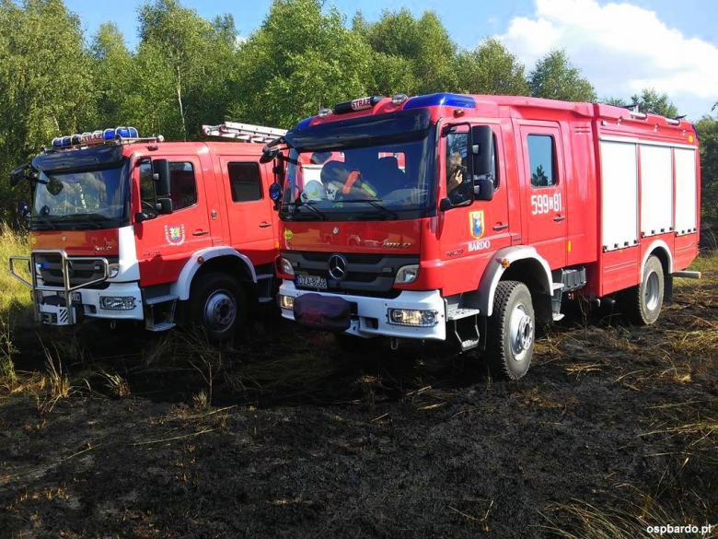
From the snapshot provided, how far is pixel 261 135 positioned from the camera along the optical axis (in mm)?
9172

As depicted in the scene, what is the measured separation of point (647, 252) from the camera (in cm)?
773

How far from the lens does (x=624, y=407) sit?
4.96m

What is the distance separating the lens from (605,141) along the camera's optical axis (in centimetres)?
680

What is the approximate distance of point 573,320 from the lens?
8258mm

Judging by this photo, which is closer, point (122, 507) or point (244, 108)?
point (122, 507)

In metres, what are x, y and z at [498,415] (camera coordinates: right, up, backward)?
(1.16, -1.21, -4.85)

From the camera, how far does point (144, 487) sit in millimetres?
3812

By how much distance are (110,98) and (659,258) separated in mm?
24603

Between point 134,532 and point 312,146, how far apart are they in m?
3.64

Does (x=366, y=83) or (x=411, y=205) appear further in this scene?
(x=366, y=83)

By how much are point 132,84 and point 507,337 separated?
24522mm

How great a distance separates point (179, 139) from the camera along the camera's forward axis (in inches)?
1009

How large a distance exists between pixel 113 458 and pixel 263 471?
1.21m

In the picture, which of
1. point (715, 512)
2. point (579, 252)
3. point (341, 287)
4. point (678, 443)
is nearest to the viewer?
point (715, 512)

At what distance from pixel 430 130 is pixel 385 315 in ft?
5.24

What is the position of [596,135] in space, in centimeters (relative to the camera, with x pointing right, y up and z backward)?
(273, 153, -670)

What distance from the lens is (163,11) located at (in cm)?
3002

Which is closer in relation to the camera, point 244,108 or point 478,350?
point 478,350

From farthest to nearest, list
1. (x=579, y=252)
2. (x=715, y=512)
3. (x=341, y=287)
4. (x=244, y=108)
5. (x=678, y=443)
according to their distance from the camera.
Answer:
(x=244, y=108)
(x=579, y=252)
(x=341, y=287)
(x=678, y=443)
(x=715, y=512)

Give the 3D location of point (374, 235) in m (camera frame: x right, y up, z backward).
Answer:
(0.13, 0.30, -5.08)

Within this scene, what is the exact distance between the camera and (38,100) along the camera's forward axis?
67.9 feet

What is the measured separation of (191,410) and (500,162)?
11.9 feet
